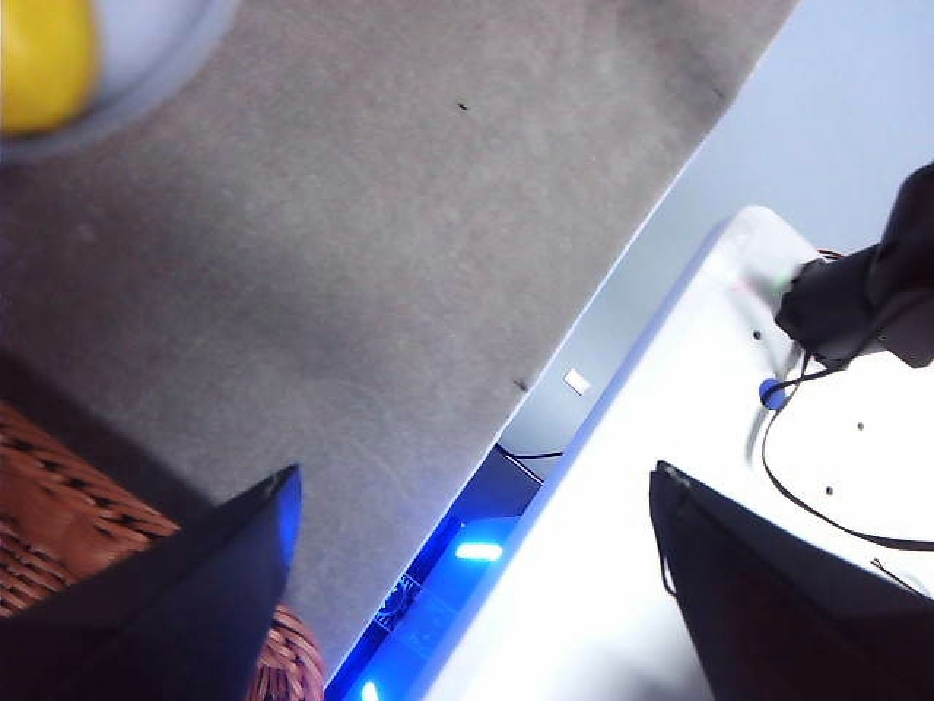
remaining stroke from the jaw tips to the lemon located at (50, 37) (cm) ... 13.5
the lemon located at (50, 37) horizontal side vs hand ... left
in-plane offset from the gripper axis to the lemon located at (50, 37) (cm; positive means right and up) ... -14.6, 9.3
